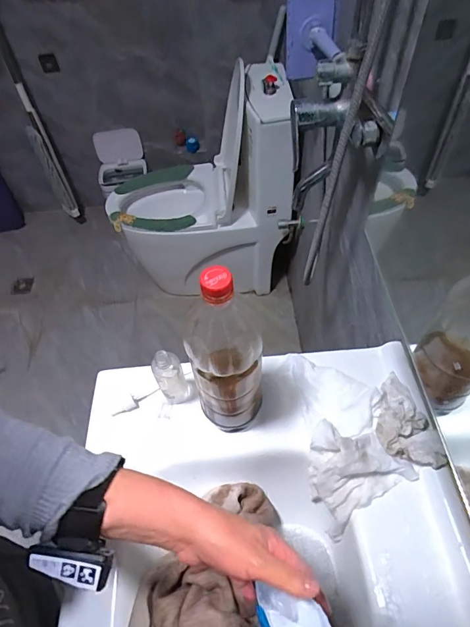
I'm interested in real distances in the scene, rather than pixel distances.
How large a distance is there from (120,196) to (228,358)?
1257 mm

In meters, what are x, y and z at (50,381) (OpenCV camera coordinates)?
(-0.729, 0.266, 1.574)

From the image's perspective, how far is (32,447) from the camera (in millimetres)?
345

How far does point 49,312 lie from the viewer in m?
1.72

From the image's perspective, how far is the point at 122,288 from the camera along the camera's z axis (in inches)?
70.36

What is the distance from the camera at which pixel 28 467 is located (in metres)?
0.33

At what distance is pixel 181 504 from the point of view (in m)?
0.35

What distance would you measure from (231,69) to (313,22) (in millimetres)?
717

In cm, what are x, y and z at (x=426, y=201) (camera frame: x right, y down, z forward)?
(91.3, -53.3, 190.3)

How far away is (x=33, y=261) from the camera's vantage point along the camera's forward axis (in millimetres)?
1870

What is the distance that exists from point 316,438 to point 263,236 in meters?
1.03

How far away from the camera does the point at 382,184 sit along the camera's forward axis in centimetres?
137.7

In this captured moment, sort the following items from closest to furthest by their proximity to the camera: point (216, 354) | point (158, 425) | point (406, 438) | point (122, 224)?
point (216, 354) < point (406, 438) < point (158, 425) < point (122, 224)

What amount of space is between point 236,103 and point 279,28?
16.48 inches

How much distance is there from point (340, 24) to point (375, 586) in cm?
98.6

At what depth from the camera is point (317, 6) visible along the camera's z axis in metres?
0.78

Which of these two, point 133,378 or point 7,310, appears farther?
point 7,310

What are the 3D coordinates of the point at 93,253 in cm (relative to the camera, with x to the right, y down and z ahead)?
(-65.2, -27.8, 184.2)

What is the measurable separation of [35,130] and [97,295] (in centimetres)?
70.1

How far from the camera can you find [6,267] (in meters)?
1.83

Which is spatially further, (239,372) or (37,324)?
(37,324)

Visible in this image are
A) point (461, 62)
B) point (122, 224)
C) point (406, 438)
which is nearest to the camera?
point (406, 438)

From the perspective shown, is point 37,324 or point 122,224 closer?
point 122,224
